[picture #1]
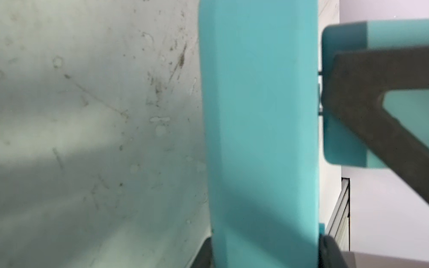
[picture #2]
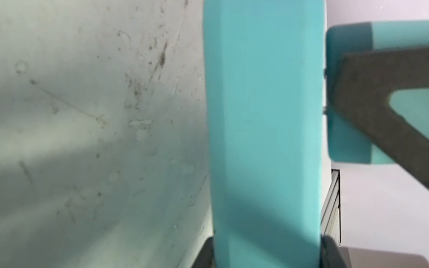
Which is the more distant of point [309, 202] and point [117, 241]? point [117, 241]
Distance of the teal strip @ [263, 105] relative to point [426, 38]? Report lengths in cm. 5.0 centimetres
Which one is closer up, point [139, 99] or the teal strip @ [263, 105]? the teal strip @ [263, 105]
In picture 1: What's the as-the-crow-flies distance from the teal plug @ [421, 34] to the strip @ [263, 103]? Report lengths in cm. 4.6 centimetres
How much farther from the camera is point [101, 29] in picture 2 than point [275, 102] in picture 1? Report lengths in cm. 3.8 centimetres
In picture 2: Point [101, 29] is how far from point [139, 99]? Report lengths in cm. 2.9 centimetres
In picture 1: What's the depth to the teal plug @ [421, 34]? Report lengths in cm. 6.5 centimetres
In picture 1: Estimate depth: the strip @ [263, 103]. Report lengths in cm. 7.0 centimetres
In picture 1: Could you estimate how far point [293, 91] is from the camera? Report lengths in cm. 6.8 centimetres
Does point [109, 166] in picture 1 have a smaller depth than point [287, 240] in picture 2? no
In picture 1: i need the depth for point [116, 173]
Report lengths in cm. 11.7 centimetres
